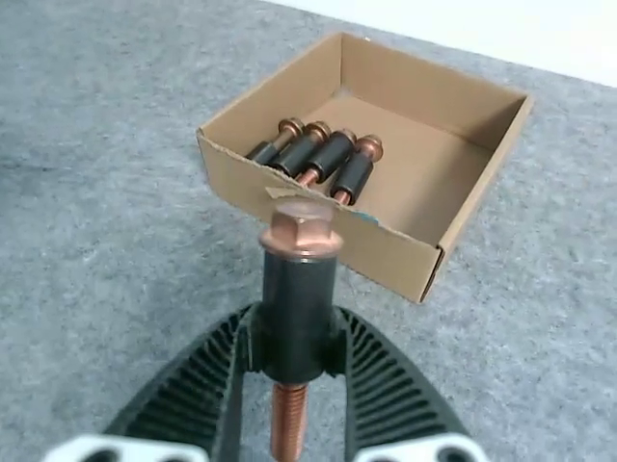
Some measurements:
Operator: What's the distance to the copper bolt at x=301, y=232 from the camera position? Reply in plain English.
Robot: It's 10.1cm away.
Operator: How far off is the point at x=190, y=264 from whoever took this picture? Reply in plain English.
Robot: I'd estimate 24.9cm.
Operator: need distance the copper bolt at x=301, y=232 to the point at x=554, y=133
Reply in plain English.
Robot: It comes to 31.5cm.
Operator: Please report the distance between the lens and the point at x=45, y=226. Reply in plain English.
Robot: Maybe 26.2cm.
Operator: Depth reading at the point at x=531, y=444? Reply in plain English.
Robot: 19.5cm, roughly.
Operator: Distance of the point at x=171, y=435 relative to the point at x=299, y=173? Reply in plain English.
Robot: roughly 22.5cm
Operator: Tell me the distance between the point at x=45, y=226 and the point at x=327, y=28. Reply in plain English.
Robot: They're about 32.2cm apart.
